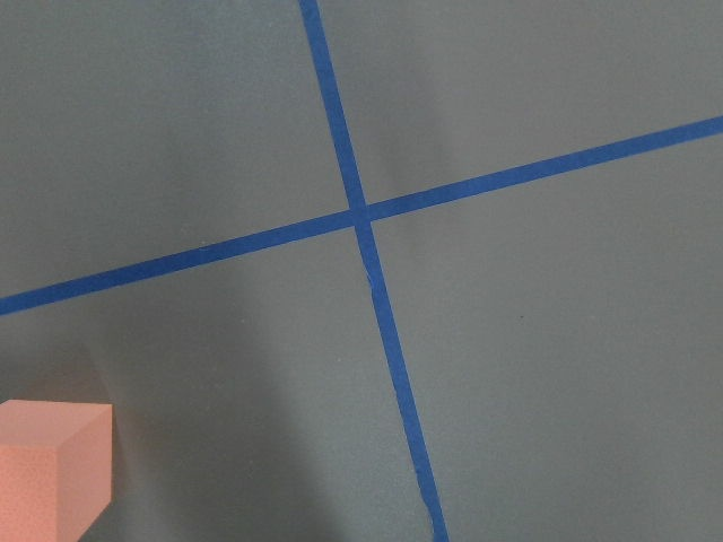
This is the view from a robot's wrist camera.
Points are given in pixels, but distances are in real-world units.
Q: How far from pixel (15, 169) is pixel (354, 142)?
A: The distance is about 19.7 centimetres.
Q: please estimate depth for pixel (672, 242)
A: 31.9 centimetres or so.
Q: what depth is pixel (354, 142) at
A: Somewhere near 30.6 centimetres.
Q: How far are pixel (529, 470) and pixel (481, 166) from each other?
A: Just about 19.1 centimetres.
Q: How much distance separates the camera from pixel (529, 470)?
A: That's 32.6 centimetres.
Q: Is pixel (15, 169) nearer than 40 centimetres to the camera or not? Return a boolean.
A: True
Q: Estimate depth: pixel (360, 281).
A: Depth: 31.3 centimetres.
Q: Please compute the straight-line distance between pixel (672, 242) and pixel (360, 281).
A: Straight line: 19.2 centimetres.
